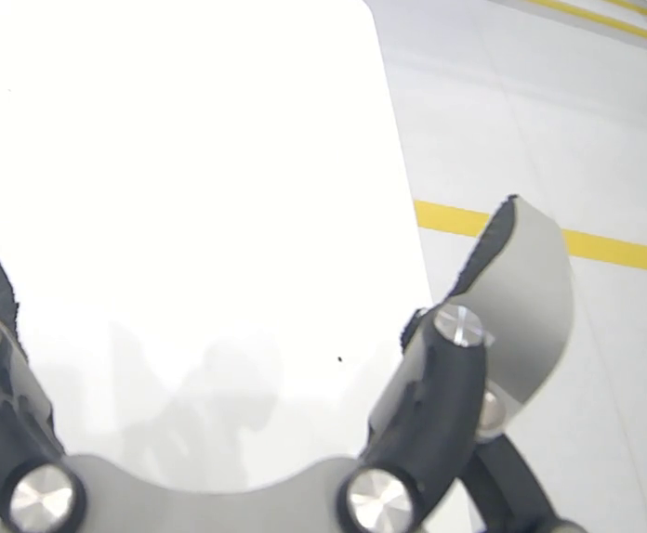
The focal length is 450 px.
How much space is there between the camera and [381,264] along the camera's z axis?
0.906ft

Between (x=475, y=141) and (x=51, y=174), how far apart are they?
1.645m

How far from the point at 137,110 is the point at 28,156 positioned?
75 millimetres

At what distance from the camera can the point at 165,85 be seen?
278mm

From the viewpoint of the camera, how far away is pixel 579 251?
1569 millimetres

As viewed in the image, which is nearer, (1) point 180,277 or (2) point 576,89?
(1) point 180,277

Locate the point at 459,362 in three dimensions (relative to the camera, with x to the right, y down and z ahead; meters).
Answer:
(0.022, 0.015, 0.081)

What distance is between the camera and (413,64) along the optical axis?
179.0 cm

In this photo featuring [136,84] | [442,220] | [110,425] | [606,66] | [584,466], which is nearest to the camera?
[110,425]

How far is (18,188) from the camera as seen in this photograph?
208 mm

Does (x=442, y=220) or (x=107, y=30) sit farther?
(x=442, y=220)

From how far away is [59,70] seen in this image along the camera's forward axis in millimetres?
250

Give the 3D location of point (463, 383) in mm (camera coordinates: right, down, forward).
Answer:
(21, 18, 79)

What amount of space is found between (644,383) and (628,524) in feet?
1.253

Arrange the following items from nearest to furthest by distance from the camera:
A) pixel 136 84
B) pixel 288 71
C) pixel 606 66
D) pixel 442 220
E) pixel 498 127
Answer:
1. pixel 136 84
2. pixel 288 71
3. pixel 442 220
4. pixel 498 127
5. pixel 606 66

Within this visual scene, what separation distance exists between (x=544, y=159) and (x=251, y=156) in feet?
5.605

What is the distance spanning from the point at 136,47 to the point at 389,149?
196mm

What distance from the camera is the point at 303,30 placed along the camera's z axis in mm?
359

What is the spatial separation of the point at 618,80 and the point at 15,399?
2.748 m

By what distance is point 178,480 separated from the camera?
0.186 metres

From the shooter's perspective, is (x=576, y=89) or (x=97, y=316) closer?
(x=97, y=316)

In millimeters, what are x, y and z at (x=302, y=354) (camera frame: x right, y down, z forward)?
(-11, 44, 232)

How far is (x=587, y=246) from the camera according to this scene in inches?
62.48
